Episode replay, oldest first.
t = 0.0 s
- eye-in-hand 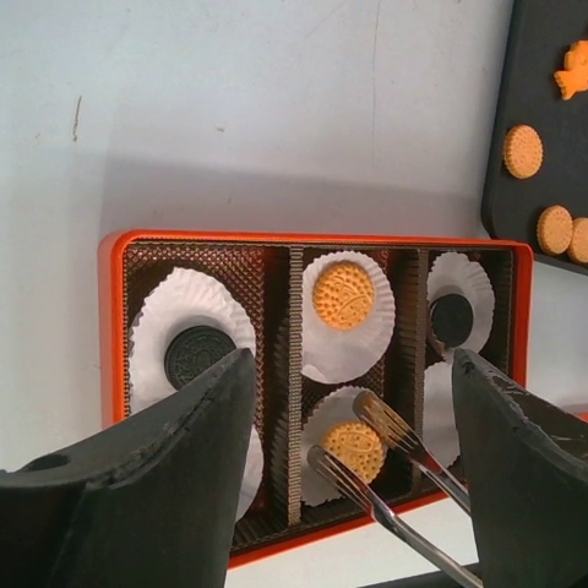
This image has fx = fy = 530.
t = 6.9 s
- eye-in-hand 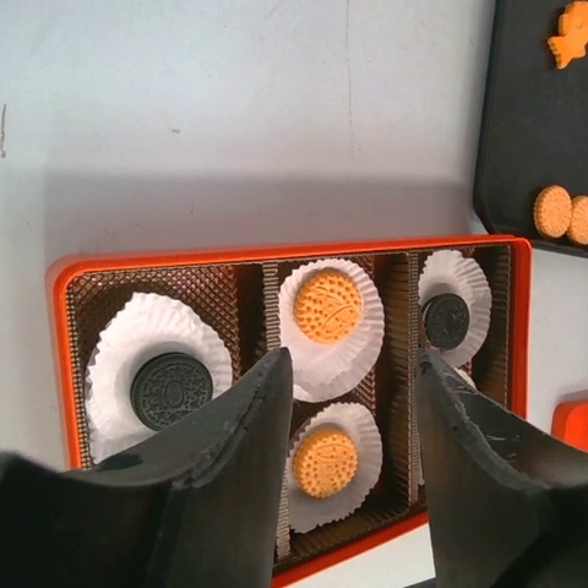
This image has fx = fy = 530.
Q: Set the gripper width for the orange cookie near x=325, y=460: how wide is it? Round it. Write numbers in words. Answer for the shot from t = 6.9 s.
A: two inches
